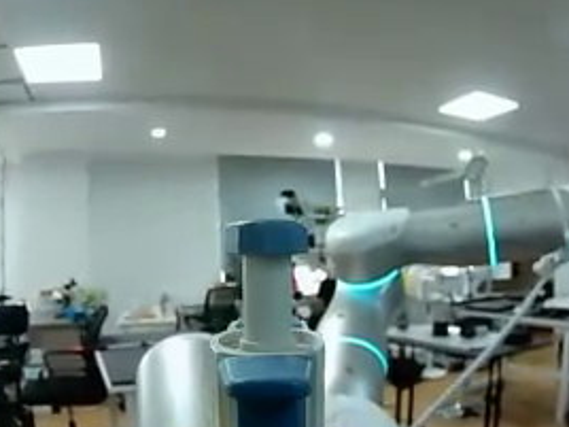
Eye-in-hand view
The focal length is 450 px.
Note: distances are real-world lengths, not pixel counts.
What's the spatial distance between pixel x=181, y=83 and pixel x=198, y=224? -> 2.14m
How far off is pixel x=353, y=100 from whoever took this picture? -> 4.18m
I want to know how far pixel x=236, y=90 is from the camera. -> 3.81m
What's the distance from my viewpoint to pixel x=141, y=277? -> 4.95m
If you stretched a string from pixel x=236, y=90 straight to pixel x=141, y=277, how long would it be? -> 2.46m
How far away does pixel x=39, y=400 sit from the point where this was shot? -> 2.06m
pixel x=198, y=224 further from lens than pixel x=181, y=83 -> Yes
